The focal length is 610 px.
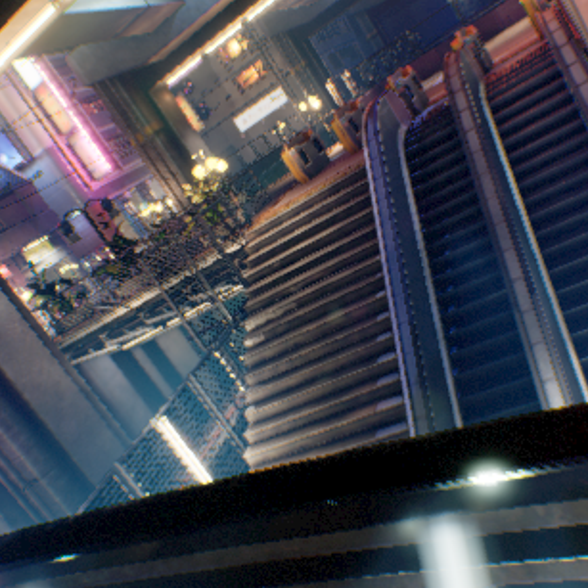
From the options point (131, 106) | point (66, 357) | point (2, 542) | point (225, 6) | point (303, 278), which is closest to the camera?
point (2, 542)

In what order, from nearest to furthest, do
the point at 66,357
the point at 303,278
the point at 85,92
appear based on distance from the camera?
the point at 303,278
the point at 66,357
the point at 85,92

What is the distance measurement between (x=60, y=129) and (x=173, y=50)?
59.3ft

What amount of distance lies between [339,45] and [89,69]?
45016 mm

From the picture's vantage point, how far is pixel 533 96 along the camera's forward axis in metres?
11.8

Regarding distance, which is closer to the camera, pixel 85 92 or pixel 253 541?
pixel 253 541

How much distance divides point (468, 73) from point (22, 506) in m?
16.9

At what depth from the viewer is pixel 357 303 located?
11964mm

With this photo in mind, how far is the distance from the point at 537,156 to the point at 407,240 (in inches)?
115

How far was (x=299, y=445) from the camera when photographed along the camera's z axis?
1160cm

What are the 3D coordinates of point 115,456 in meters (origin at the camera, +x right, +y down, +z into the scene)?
(-5.24, 4.75, 18.25)

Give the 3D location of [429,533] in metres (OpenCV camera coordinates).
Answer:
(0.28, 0.50, 1.30)

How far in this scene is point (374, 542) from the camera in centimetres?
137

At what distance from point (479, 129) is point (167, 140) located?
62.2ft

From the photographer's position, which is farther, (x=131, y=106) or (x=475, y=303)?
(x=131, y=106)

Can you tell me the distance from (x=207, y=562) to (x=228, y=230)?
1488 cm

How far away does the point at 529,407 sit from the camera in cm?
944

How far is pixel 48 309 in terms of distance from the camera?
1945 centimetres

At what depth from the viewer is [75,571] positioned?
1.82 m

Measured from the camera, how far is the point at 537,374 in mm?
8442

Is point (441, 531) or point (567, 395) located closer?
point (441, 531)

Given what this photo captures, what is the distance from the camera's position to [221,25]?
2448cm

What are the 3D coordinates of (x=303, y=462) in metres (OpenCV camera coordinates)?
(0.03, 0.46, 1.71)
